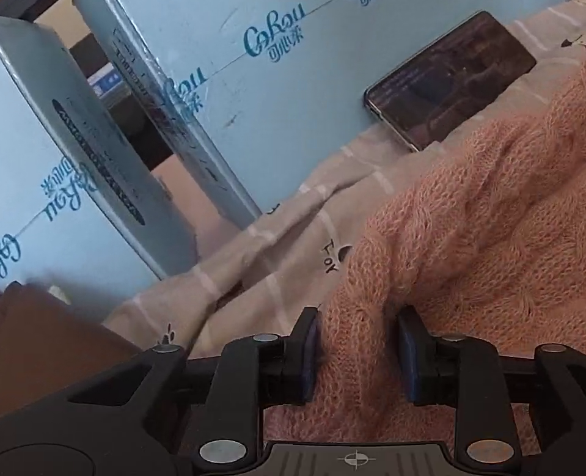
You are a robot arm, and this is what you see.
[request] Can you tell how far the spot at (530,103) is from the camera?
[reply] Roughly 11.1 inches from the viewpoint.
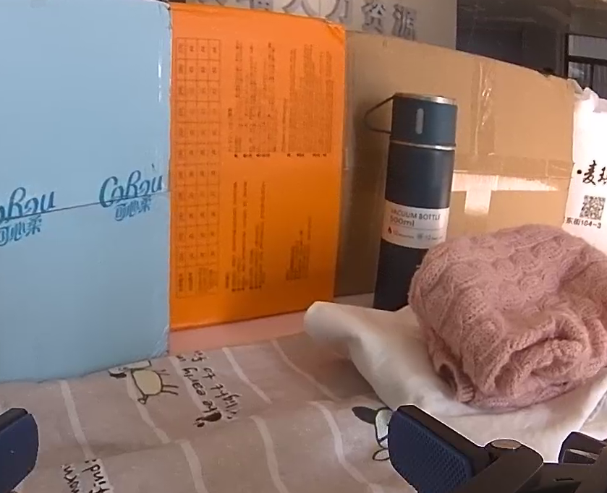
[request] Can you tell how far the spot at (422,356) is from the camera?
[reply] Roughly 13.9 inches from the viewpoint.
